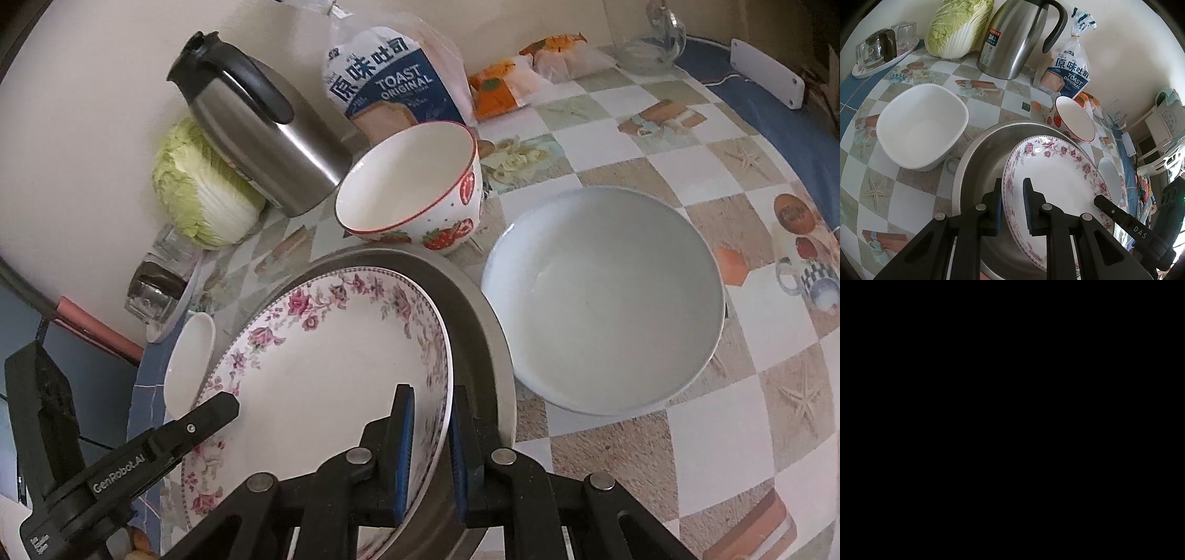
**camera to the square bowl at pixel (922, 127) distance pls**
Depth: 17.6 cm.

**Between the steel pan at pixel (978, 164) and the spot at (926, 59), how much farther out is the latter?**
Approximately 10.9 cm.

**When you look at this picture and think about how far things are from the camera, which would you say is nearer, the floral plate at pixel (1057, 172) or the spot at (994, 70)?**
It looks like the floral plate at pixel (1057, 172) is nearer.

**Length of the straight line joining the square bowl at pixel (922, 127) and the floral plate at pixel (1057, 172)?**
I'd say 22.4 cm.

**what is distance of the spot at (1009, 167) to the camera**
Roughly 13.1 cm.

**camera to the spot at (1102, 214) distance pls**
I'd say 14.5 cm.

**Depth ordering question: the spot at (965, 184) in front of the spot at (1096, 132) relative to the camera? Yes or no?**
Yes.

